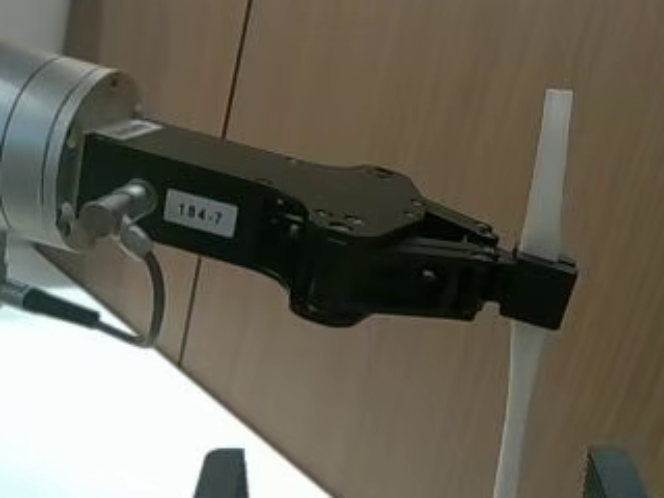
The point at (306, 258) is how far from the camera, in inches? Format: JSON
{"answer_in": 8.3}
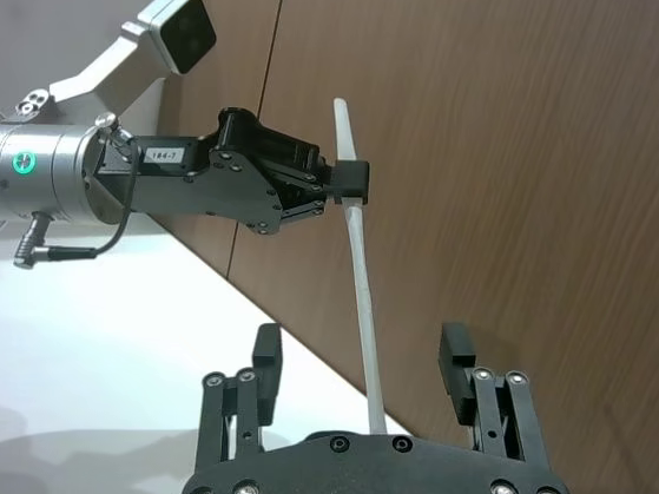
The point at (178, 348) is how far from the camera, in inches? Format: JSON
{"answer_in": 21.8}
